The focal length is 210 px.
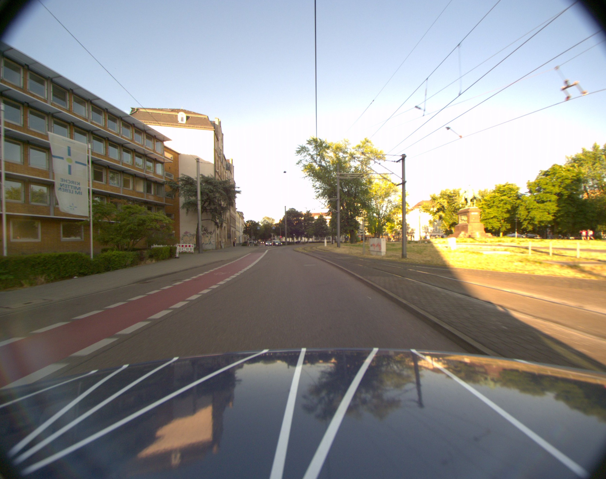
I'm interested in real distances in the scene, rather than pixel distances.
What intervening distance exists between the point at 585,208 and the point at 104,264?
68.4 m

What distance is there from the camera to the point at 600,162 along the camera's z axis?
131 ft

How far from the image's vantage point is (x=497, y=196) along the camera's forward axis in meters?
53.0

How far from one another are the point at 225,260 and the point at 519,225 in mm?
66825

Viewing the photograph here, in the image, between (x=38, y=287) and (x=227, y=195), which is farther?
(x=227, y=195)

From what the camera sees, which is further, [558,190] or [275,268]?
[558,190]

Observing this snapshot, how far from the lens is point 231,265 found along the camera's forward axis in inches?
587

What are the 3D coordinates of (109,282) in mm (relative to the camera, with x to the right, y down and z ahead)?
(-8375, 1741, 9144)

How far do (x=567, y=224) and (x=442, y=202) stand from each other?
29.4 metres

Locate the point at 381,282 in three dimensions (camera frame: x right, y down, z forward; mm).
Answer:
(2700, 1426, 7433)

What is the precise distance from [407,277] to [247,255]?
18189 millimetres

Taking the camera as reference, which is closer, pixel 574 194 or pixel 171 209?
pixel 171 209

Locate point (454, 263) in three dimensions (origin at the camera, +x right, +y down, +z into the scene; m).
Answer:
(8.52, 1.19, 12.07)

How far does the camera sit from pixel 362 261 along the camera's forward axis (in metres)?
15.3

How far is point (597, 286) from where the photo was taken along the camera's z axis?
666 cm

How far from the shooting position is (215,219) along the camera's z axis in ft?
102

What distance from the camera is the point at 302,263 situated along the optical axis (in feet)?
49.3

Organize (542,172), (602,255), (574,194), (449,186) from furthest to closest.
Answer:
(449,186)
(542,172)
(574,194)
(602,255)

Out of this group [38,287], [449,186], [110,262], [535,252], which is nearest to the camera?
[38,287]

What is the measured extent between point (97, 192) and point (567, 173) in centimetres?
7327

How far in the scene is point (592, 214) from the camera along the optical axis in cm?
3894

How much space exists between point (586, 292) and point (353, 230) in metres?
38.2

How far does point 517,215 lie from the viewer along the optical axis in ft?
150
